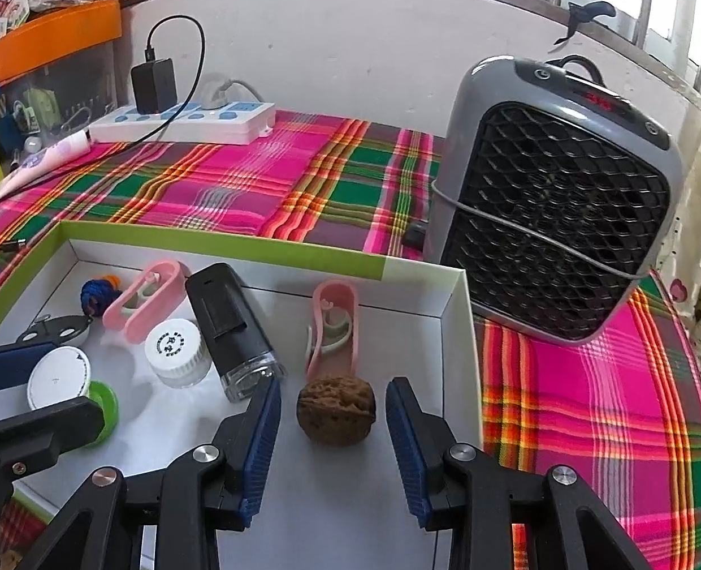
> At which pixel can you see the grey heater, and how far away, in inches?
(553, 192), 5 in
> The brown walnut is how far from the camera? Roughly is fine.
5 in
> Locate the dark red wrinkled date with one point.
Dark red wrinkled date not visible
